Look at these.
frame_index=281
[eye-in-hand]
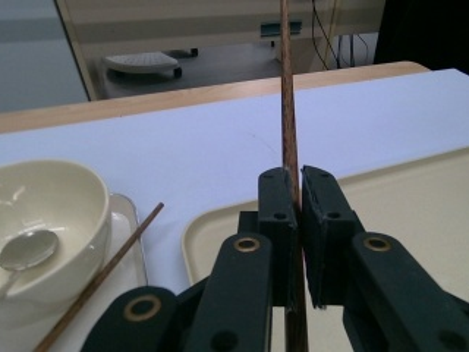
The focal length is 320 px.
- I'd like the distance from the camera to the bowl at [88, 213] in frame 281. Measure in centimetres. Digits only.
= 25.7
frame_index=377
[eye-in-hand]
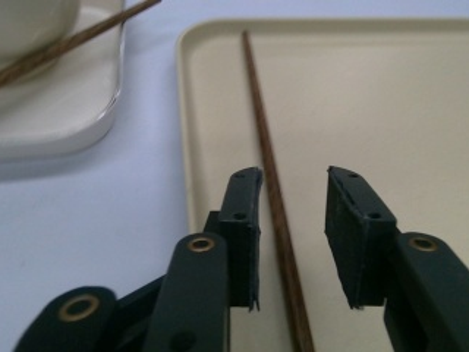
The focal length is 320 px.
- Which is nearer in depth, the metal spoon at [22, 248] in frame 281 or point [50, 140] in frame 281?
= metal spoon at [22, 248] in frame 281
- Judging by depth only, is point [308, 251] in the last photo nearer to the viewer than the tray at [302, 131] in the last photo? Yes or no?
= yes
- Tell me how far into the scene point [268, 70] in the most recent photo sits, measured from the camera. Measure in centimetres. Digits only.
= 19.5
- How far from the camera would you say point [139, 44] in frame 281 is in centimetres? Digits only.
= 134.9
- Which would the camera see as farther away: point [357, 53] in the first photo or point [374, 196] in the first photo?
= point [357, 53] in the first photo
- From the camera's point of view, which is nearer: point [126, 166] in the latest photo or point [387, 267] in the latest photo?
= point [387, 267] in the latest photo
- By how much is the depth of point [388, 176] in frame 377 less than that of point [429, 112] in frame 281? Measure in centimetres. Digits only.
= 29.3
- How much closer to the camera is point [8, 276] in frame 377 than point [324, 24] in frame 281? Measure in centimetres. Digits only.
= 139.0
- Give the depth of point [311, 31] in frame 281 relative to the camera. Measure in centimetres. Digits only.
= 151.9
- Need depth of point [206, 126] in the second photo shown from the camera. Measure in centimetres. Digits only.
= 16.3
